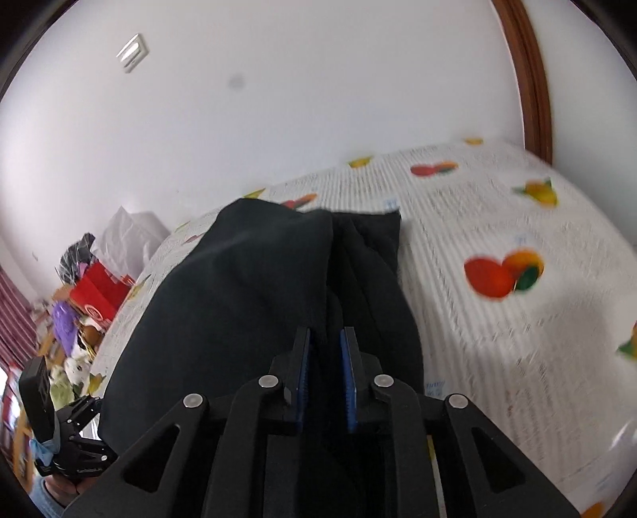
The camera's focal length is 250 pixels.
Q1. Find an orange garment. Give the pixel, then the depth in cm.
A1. No orange garment in view, so I can't say.

